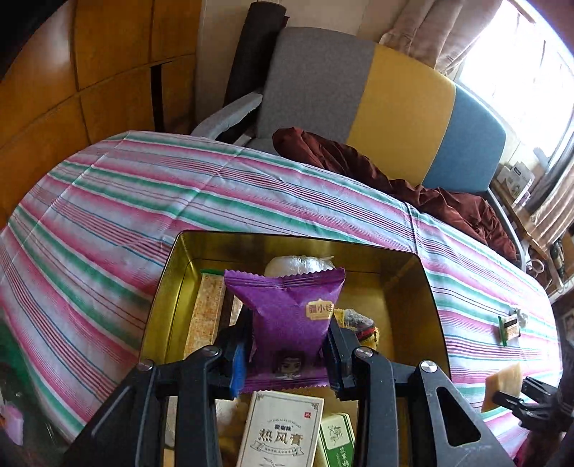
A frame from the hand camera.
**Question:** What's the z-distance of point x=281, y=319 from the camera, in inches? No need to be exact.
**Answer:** 4 inches

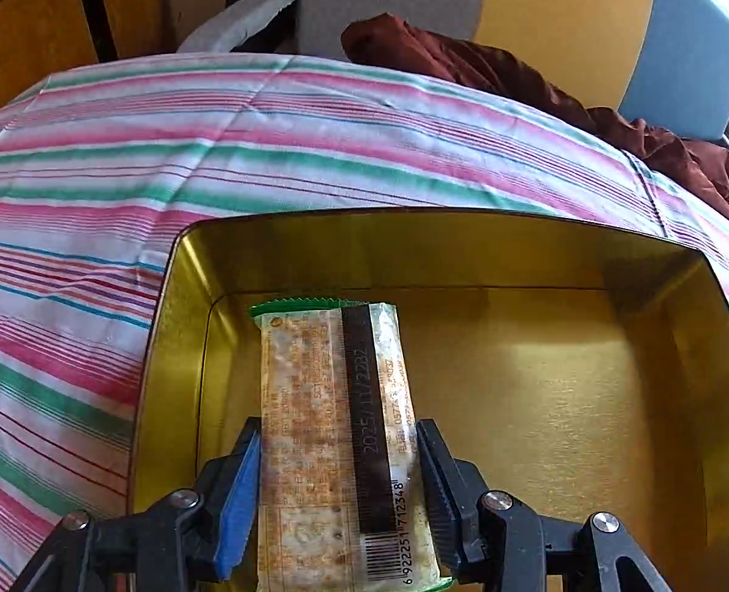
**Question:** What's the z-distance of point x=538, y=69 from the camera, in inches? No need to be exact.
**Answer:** 26 inches

